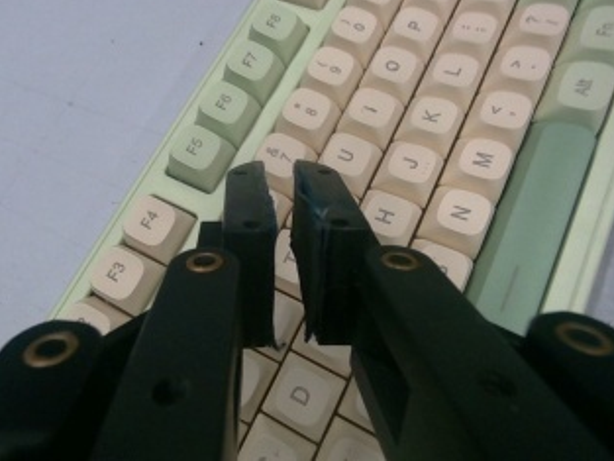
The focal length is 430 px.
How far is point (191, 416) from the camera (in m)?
0.05
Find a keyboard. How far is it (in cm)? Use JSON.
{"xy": [469, 95], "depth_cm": 13.8}
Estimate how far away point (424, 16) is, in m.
0.15
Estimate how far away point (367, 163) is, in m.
0.14
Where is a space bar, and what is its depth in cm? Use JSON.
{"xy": [512, 269], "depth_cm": 11.5}
